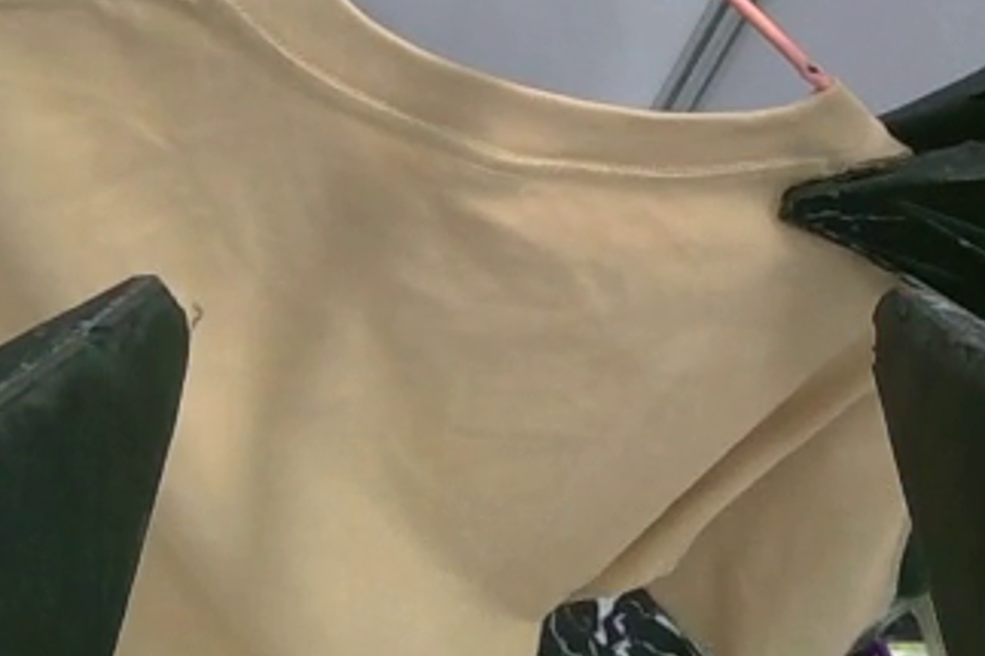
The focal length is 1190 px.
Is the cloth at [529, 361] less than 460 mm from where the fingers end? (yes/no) Yes
